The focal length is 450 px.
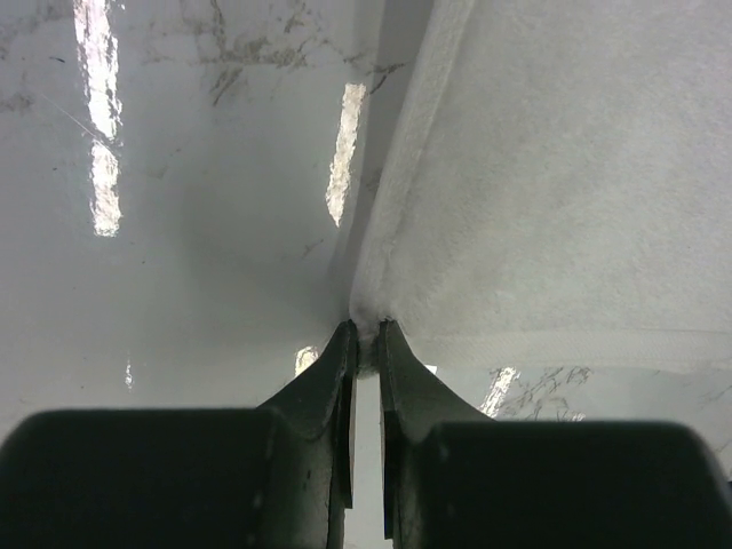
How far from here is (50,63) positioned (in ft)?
0.306

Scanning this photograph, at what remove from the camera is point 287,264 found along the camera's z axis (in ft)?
0.442

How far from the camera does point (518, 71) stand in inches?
4.77

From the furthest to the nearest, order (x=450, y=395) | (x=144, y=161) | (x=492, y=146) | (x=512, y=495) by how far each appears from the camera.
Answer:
(x=492, y=146), (x=144, y=161), (x=450, y=395), (x=512, y=495)

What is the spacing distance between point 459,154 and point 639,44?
0.059 m

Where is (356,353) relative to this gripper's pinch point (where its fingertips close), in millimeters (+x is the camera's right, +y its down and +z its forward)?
(-2, 1, -38)

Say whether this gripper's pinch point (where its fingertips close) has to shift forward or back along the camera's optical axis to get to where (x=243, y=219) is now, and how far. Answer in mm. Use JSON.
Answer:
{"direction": "back", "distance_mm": 26}

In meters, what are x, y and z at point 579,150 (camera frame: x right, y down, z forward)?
(0.064, -0.039, 0.137)

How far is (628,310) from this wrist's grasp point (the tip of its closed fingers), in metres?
0.112

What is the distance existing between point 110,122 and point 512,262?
123 millimetres

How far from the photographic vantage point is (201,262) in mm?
126

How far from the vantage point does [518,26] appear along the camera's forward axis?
11.5 centimetres

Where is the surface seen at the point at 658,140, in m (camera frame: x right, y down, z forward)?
(0.091, -0.044, 0.142)

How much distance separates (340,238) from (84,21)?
0.078m

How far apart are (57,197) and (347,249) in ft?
0.248

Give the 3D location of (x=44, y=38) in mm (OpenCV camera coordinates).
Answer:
(-67, -49, 91)

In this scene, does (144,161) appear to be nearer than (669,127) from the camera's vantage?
Yes

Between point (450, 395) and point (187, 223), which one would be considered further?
point (187, 223)

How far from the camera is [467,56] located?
0.384 feet

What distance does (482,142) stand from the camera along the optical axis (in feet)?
0.425

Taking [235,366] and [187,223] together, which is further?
[235,366]

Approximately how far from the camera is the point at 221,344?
142 mm

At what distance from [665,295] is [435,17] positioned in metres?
0.146

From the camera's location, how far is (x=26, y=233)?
108 mm

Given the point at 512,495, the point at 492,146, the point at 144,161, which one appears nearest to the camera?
the point at 512,495

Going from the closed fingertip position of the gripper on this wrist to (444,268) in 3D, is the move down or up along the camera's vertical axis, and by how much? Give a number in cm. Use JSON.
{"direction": "up", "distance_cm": 2.1}
